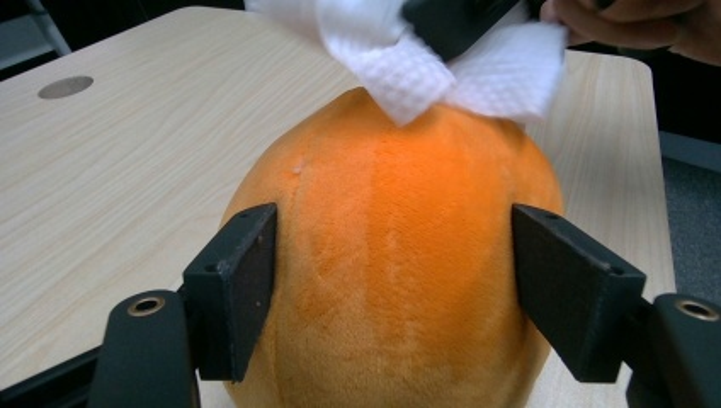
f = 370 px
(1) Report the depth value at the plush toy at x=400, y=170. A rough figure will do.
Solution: 8 cm
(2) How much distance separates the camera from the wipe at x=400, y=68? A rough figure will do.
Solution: 10 cm
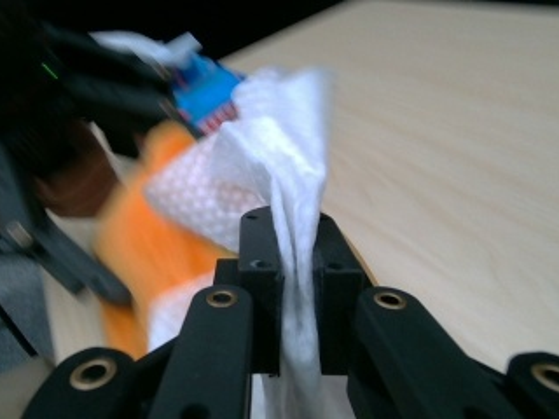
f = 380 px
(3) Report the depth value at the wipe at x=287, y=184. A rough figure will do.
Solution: 10 cm
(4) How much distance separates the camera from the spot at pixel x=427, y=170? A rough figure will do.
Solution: 30 cm
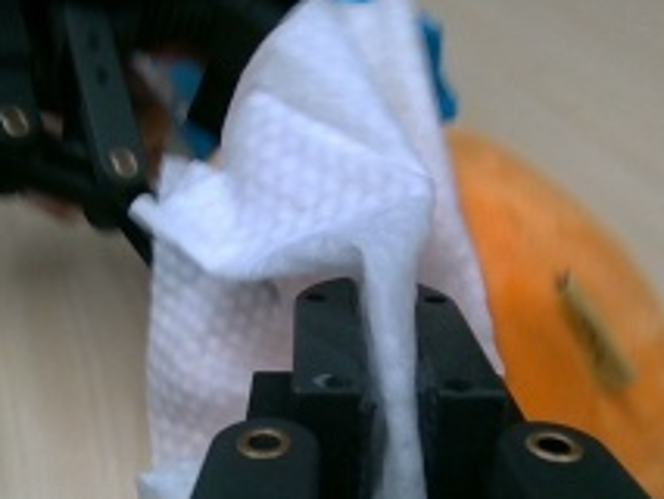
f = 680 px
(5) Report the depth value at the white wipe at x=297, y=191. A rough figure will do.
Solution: 11 cm
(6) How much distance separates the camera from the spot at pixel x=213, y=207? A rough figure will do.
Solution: 12 cm
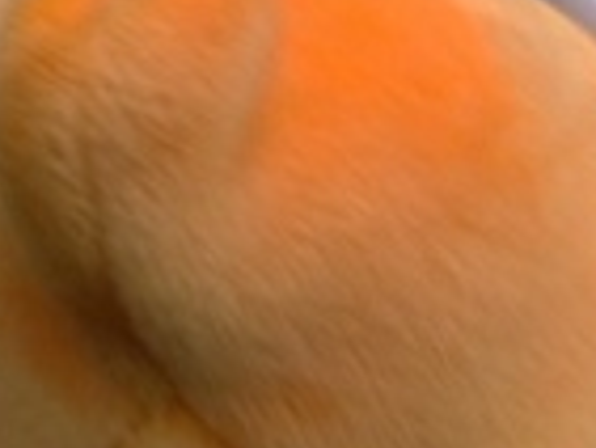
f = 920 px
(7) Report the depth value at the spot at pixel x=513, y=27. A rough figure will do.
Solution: 8 cm
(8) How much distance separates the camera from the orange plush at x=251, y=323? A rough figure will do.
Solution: 7 cm
